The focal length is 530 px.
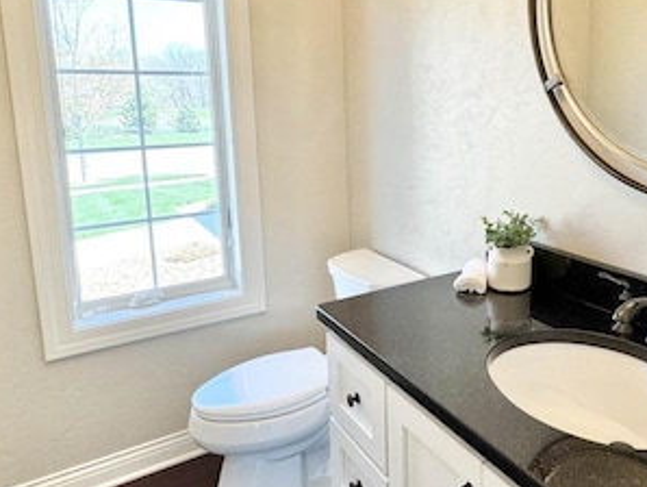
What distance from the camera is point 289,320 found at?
7.82 ft

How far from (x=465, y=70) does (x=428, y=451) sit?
3.41ft

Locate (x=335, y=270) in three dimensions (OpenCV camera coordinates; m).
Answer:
(0.08, 0.09, 2.11)

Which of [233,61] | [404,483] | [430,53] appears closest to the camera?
[404,483]

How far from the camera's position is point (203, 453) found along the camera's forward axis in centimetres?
236

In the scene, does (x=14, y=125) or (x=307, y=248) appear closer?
(x=14, y=125)

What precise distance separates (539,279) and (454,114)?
1.89 ft

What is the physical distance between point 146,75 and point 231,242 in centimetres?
67

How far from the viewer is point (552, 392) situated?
107 centimetres

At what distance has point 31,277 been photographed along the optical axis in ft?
6.61

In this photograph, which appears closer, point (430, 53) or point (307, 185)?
point (430, 53)

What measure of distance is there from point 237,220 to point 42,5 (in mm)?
904

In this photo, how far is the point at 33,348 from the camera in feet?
6.82

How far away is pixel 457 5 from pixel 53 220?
4.73 feet

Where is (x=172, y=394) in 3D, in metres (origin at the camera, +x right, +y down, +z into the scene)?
(-0.50, 0.54, 2.29)

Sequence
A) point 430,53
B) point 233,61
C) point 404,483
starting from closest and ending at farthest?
point 404,483
point 430,53
point 233,61

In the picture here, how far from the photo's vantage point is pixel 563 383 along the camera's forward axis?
1.07 metres

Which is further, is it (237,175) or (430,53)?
(237,175)

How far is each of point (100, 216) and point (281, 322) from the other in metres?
0.77

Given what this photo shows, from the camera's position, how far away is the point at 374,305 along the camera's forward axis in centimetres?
130

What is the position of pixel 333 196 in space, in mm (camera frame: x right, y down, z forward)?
(72, -211, 2316)

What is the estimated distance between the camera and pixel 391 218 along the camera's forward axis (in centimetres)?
205

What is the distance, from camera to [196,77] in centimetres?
206
